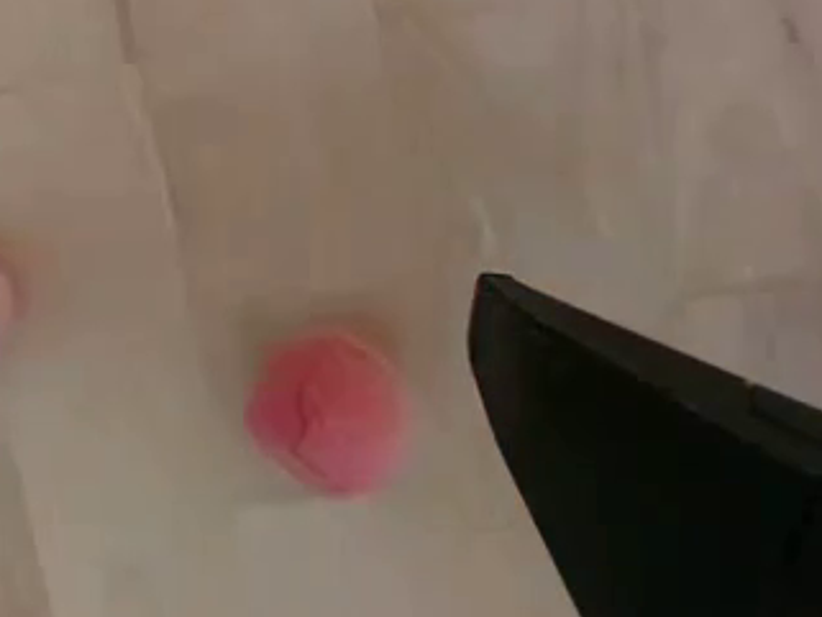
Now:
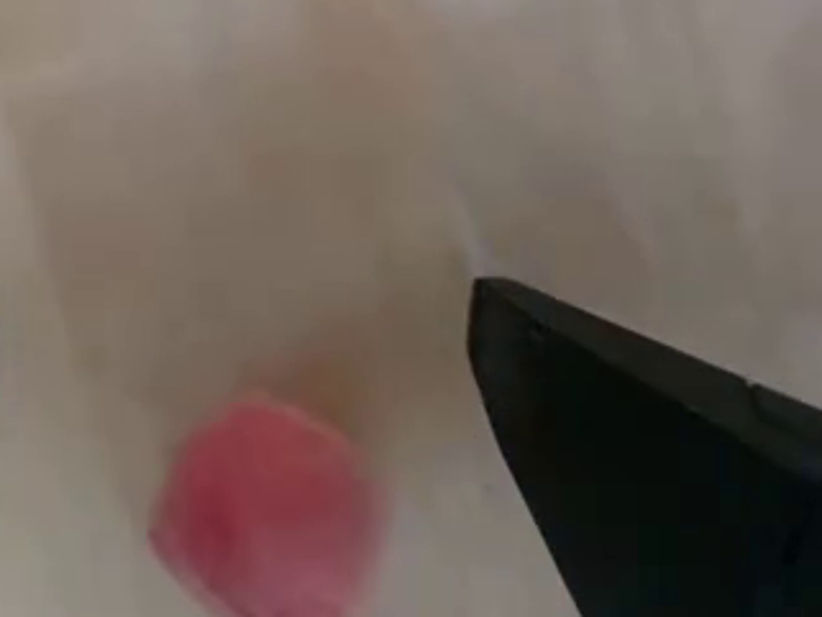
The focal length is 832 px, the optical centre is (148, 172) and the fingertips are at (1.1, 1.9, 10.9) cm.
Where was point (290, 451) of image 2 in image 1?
[349, 369]
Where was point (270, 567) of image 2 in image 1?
[337, 445]
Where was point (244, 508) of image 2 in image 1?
[320, 404]
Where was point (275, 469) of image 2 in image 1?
[342, 380]
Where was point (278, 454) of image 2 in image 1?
[344, 370]
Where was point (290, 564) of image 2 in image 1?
[351, 444]
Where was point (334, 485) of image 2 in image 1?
[382, 395]
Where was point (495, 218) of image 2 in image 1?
[503, 213]
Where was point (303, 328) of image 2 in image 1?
[361, 283]
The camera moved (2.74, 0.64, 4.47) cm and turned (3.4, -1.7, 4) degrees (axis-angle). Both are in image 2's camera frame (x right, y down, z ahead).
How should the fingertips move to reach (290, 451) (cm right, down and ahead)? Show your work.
In image 1: (349, 369)
Lens distortion: small
Without the rotation = (349, 369) rotated by (-3.4, 1.7, -4) degrees = (394, 408)
Parallax in x = 394 - 290 = 104 px
Pixels from centre = 394 - 148 = 246 px
Depth = (focal length · move right - pixels from centre · move ahead) / parallax = (832 · 2.74 - 246 · 4.47) / 104 = (2279.68 - 1099.62) / 104 = 1180.06 / 104 = 11.3 cm
Right of the camera = (x - centre x) · depth / focal length = (290 - 148) · 11.3 / 832 = 1.9 cm
Down from the camera = (y - centre y) · depth / focal length = (451 - 172) · 11.3 / 832 = 3.8 cm
Offset = (right, down, depth) - fingertips = (1.9, 3.8, 11.3) - (1.1, 1.9, 10.9) = (0.8, 1.9, 0.4) cm
Would the fingertips close on that exact spot? no
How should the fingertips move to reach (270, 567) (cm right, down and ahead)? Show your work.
In image 1: (337, 445)
Lens distortion: small
Without the rotation = (337, 445) rotated by (-3.4, 1.7, -4) degrees = (388, 488)
Parallax in x = 388 - 270 = 118 px
Pixels from centre = 388 - 148 = 240 px
Depth = (focal length · move right - pixels from centre · move ahead) / parallax = (832 · 2.74 - 240 · 4.47) / 118 = (2279.68 - 1072.8) / 118 = 1206.88 / 118 = 10.2 cm
Right of the camera = (x - centre x) · depth / focal length = (270 - 148) · 10.2 / 832 = 1.5 cm
Down from the camera = (y - centre y) · depth / focal length = (567 - 172) · 10.2 / 832 = 4.8 cm
Offset = (right, down, depth) - fingertips = (1.5, 4.8, 10.2) - (1.1, 1.9, 10.9) = (0.4, 2.9, -0.7) cm
Would the fingertips close on that exact spot? no
